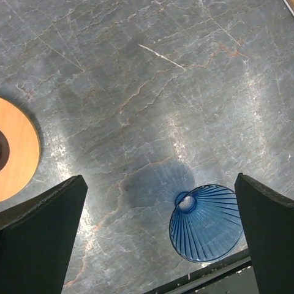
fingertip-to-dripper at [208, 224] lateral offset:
Right: 0.062 m
